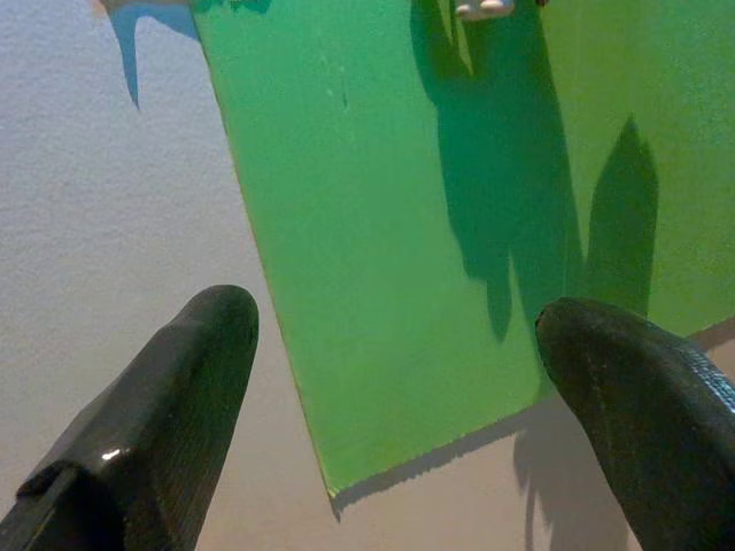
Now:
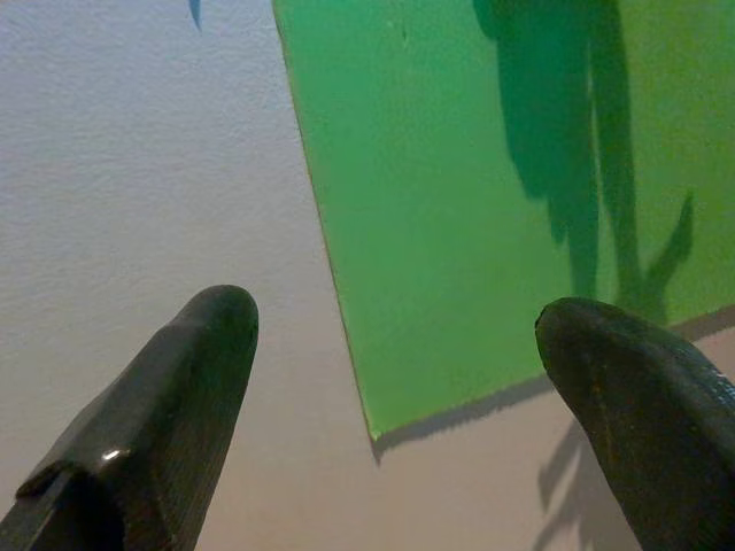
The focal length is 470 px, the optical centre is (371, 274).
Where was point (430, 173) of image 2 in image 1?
[376, 231]
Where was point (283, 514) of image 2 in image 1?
out of view
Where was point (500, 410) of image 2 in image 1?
[459, 458]
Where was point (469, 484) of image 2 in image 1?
[431, 535]
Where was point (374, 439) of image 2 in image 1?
[333, 496]
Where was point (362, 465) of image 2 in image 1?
[319, 525]
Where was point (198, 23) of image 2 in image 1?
[132, 93]
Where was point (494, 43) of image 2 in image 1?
[435, 104]
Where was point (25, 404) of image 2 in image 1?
out of view
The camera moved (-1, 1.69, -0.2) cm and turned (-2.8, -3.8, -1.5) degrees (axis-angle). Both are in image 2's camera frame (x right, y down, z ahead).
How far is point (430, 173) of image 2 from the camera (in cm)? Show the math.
In image 1: (376, 231)
Lens distortion: small
Corrected for the turn = (376, 231) rotated by (2.8, 3.8, 1.5) degrees = (409, 208)
Disparity in y = 208 - 173 = 35 px
Pixels from centre = 208 - 274 = -66 px
Depth = (focal length × move down - pixels from centre × move ahead) / disparity = (470 × 1.69 - (-66) × (-0.2)) / 35 = (794.3 - 13.2) / 35 = 781.1 / 35 = 22.3 cm
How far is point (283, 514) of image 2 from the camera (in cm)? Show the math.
In image 1: out of view, so can't triangulate
Depth ≈ 28.2 cm
